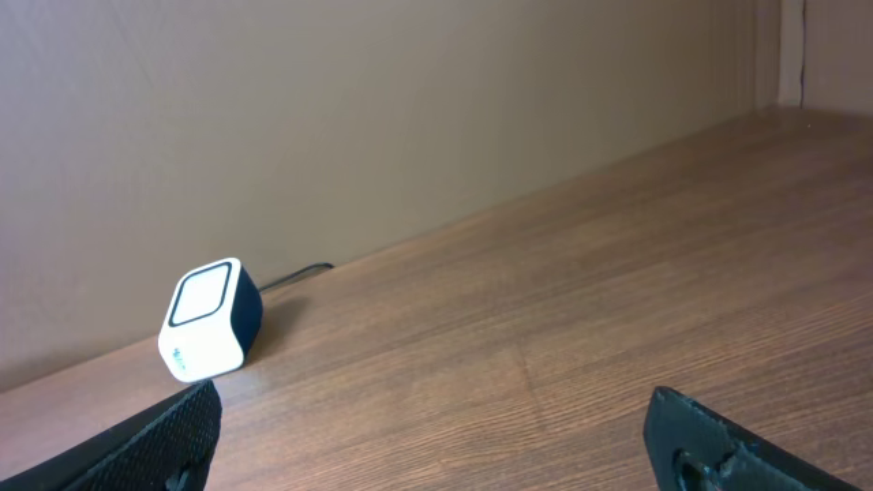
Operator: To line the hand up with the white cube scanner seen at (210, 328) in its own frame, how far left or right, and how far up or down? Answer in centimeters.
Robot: 23.8 cm left, 20.4 cm down
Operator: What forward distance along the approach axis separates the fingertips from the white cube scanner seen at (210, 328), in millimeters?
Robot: 315 mm
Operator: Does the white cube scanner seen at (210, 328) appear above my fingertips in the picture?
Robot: yes
